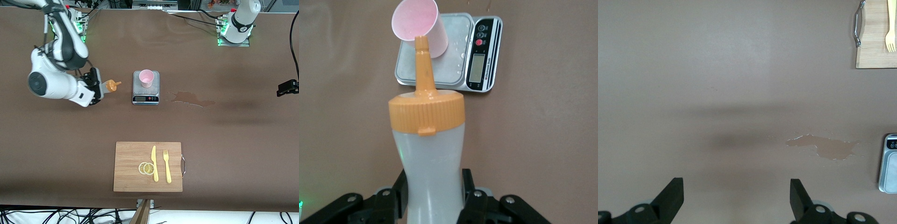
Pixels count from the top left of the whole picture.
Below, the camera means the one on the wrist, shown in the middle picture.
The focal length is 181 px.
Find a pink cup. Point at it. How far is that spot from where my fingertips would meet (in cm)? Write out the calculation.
Where the fingertips would meet: at (437, 178), depth ≈ 16.4 cm
Pink cup: at (419, 26), depth ≈ 26.9 cm
Forward = object depth - fingertip depth = 26.9 - 16.4 = 10.5 cm
Right of the fingertips ≈ -3.4 cm
Down from the fingertips ≈ -19.0 cm
Distance = sqrt(forward^2 + right^2 + down^2) = sqrt(10.5^2 + (-3.4)^2 + (-19.0)^2) = 22.0 cm
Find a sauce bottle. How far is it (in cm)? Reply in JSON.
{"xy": [431, 154], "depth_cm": 10.9}
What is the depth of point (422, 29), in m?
0.267
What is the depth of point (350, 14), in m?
0.490
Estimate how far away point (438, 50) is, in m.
0.324
